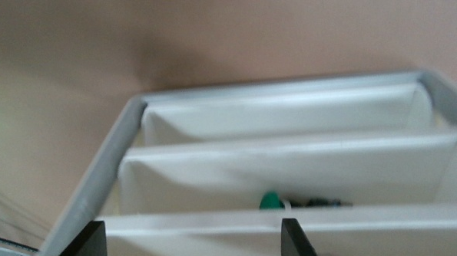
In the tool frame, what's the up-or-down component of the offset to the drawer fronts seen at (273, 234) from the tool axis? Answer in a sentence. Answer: Move 0.7 centimeters down.
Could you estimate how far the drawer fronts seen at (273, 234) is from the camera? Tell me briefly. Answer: Maybe 16.9 centimeters.
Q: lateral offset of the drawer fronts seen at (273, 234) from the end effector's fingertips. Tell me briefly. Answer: Just about 4.4 centimeters to the right.
